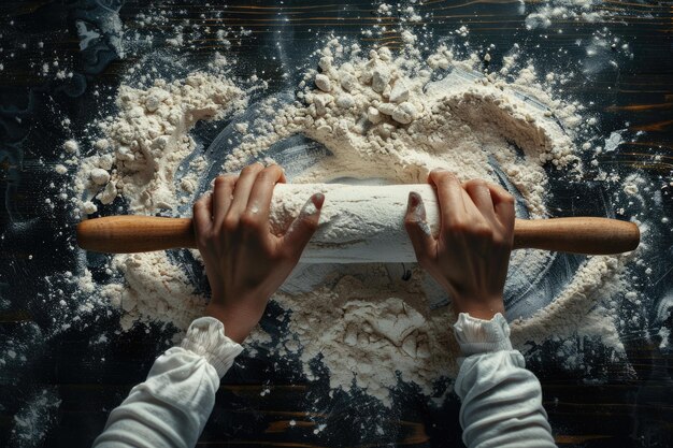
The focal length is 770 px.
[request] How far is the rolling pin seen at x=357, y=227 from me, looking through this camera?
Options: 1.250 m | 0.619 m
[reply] 0.619 m
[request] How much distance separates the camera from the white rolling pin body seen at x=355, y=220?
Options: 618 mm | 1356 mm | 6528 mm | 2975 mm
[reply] 618 mm
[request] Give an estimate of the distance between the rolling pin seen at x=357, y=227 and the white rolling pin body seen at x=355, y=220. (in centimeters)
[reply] 0.5 cm
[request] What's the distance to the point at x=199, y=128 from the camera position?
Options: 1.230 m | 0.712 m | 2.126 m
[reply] 0.712 m
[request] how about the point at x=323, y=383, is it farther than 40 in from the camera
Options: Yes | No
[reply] No
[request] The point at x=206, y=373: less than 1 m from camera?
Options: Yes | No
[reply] Yes
